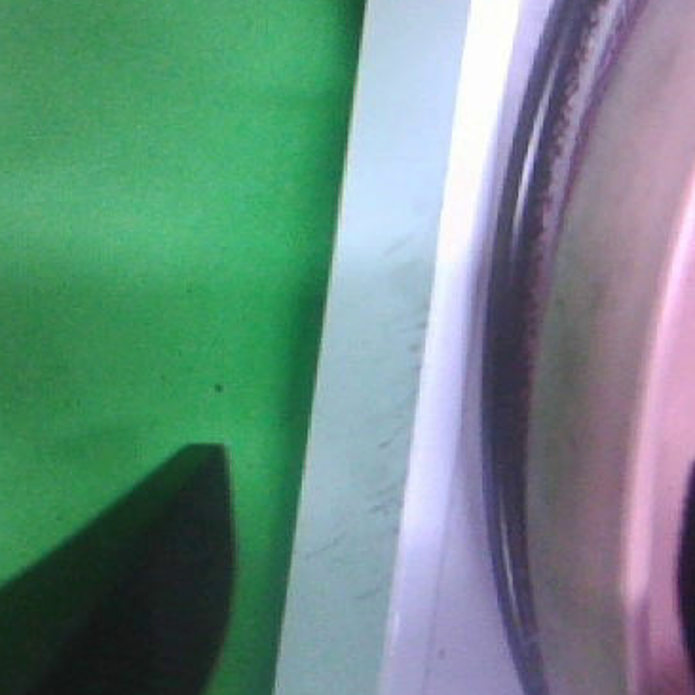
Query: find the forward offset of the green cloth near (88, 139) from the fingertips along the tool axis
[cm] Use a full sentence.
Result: Depth-wise, along the approach, the green cloth near (88, 139) lies in front of the fingers by 3.6 cm.
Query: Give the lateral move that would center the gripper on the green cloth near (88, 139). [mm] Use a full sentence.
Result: The TCP must translate sideways to align with the green cloth near (88, 139), by 55 mm to the left.
